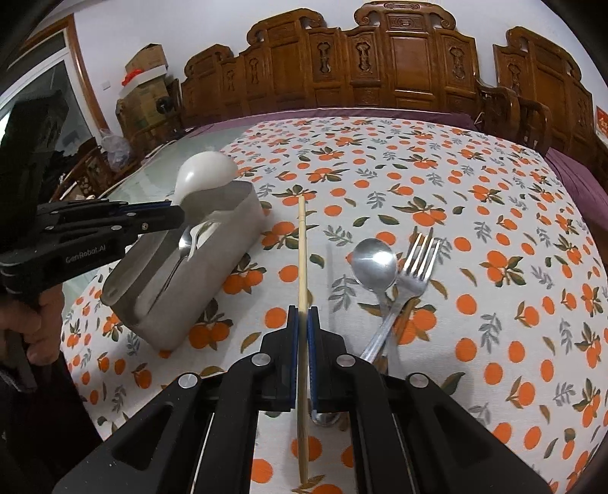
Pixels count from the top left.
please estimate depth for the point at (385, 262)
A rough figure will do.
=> 195 mm.
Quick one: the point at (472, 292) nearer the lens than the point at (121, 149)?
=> Yes.
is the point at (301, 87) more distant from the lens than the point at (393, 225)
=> Yes.
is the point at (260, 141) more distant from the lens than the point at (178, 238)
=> Yes.
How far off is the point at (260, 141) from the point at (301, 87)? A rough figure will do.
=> 896 mm.
